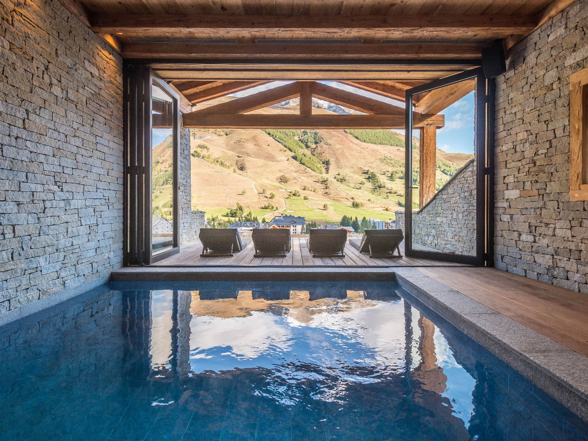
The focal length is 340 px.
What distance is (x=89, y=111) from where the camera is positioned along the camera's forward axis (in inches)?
161

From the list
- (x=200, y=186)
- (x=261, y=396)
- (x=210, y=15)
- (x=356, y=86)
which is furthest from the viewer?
(x=200, y=186)

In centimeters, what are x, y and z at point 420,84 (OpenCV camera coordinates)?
(226, -243, 603)

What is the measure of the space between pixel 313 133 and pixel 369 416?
25.4 metres

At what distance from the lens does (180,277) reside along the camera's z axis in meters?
4.51

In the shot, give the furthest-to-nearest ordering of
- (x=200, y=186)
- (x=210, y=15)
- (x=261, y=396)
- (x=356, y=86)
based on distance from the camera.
(x=200, y=186) > (x=356, y=86) > (x=210, y=15) > (x=261, y=396)

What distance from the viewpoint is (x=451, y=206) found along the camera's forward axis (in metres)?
5.50

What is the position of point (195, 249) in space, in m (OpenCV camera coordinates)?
(-1.92, 0.58, 6.68)

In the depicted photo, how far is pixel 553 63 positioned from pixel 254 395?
4462mm

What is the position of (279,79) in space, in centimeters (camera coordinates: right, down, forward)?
(-23, -224, 541)

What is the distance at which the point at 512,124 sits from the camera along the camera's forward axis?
4.38 meters

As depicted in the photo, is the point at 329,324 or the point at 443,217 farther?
the point at 443,217

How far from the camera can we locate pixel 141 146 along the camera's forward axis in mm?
4989

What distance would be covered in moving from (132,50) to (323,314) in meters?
4.32

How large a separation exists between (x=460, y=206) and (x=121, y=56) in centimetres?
549

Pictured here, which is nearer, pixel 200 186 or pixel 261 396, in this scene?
pixel 261 396

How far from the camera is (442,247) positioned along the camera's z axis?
5327 mm

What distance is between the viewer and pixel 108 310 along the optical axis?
11.3ft

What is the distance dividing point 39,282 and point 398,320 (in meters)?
3.46

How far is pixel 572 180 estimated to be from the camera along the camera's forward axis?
3.42 metres

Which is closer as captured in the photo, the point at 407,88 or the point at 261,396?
the point at 261,396

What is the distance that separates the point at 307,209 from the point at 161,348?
18903 millimetres

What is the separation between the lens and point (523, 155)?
4.16 metres
